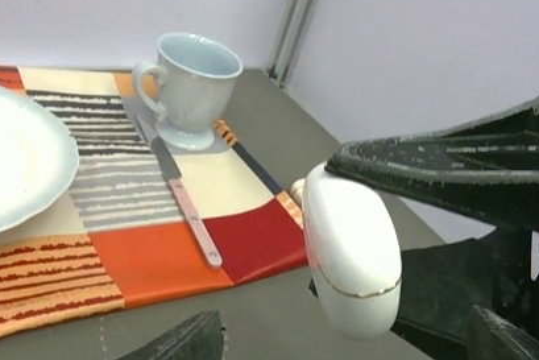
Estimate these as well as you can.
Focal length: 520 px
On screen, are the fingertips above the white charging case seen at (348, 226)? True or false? false
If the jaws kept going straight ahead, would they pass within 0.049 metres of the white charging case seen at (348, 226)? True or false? true
